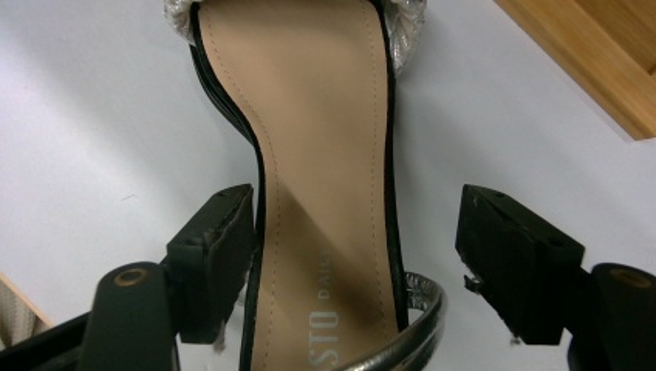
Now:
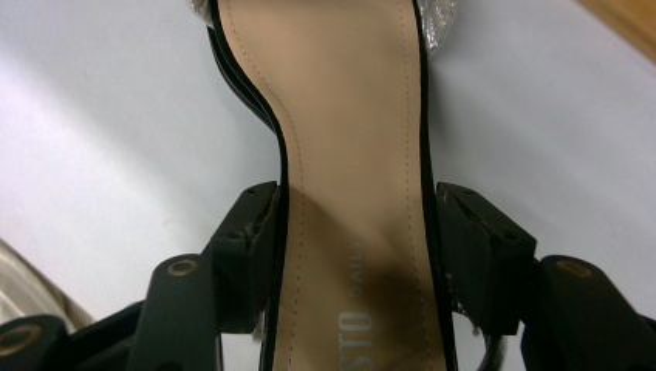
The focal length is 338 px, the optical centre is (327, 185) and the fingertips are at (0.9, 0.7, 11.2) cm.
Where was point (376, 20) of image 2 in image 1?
[348, 43]
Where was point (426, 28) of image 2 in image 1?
[393, 50]
